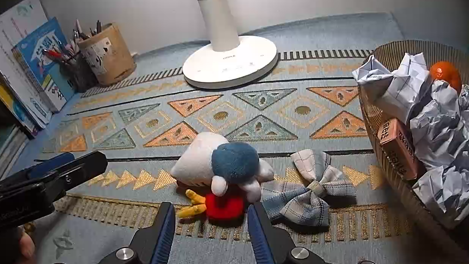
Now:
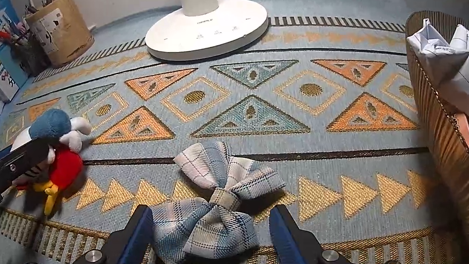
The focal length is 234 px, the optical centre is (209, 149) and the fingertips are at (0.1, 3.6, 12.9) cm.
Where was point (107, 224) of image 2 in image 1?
[157, 198]
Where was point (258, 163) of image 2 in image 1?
[261, 159]
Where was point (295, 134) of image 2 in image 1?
[287, 141]
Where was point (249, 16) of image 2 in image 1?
[263, 52]
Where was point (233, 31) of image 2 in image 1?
[250, 66]
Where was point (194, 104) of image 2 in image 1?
[220, 120]
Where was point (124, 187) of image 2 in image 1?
[171, 174]
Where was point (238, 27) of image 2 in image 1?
[254, 63]
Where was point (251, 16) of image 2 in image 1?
[264, 53]
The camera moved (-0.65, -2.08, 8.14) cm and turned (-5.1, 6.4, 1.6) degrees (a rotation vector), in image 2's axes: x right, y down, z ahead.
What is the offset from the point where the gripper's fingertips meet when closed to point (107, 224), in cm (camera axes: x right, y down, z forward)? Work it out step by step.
Match in image 1: (157, 198)
Lens distortion: too large to triangulate
Depth by eye ≈ 14.5 cm
Right of the camera ≈ -7.1 cm
Down from the camera ≈ 5.2 cm
Offset = (right, down, depth) − fingertips = (-7.1, 5.2, 14.5) − (0.1, 3.6, 12.9) = (-7.2, 1.6, 1.6) cm
Would closing now pinch that exact spot? no
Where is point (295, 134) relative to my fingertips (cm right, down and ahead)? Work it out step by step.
Match in image 1: (287, 141)
Lens distortion: small
Without the rotation = (287, 141) rotated by (5.1, -6.4, -1.6) degrees = (259, 119)
Parallax in x = 259 − 295 = -36 px
Pixels from centre = 259 − 209 = 50 px
Depth = (focal length × move right − pixels from centre × move ahead) / parallax = (234 × (-0.65) − 50 × 8.14) / (-36) = (-152.1 − 407) / (-36) = -559.1 / (-36) = 15.5 cm
Right of the camera ≈ 6.0 cm
Down from the camera ≈ -1.0 cm
Offset = (right, down, depth) − fingertips = (6.0, -1.0, 15.5) − (0.1, 3.6, 12.9) = (5.9, -4.6, 2.6) cm
Would closing now pinch that exact spot? no
